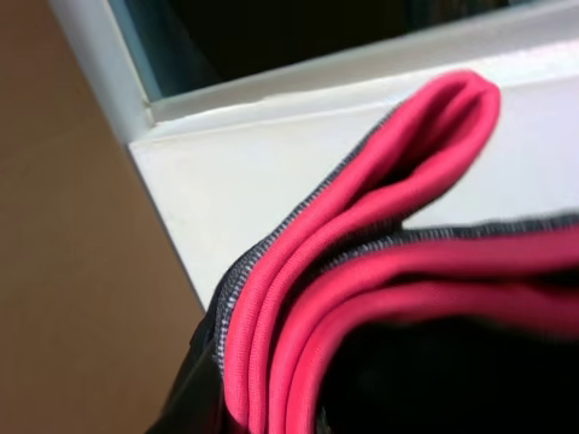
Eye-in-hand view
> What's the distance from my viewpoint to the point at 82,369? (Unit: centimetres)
30.8 cm
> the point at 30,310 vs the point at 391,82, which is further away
the point at 30,310
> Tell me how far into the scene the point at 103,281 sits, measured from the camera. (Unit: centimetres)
32.2 cm
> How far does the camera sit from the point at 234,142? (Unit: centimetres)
29.8 cm
